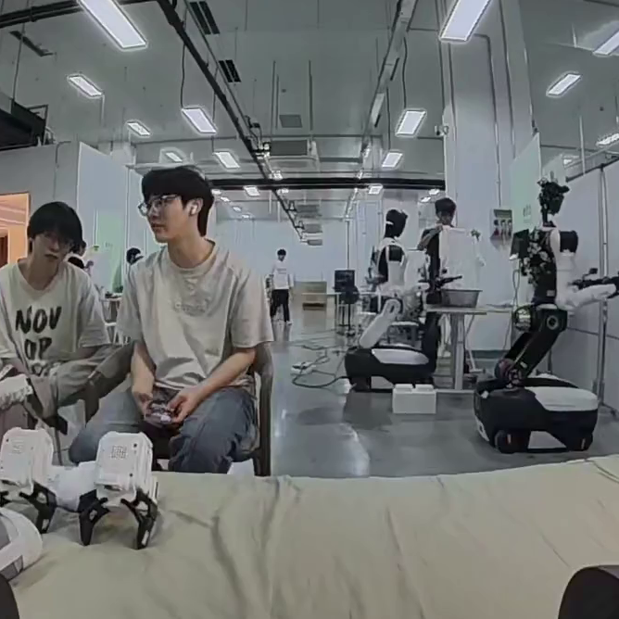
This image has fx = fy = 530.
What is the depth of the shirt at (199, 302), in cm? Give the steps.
Real size ≈ 43.1 cm
Endpoints: (139, 341), (252, 270)
Size in pixels = √((252 − 139)² + (341 − 270)²) = 133 px
Depth = focal length × real size ÷ size in pixels = 530 × 43.1 ÷ 133 = 171.8 cm
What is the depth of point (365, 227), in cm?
737.0
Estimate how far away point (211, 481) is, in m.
1.175
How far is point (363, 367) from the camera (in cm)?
431.7
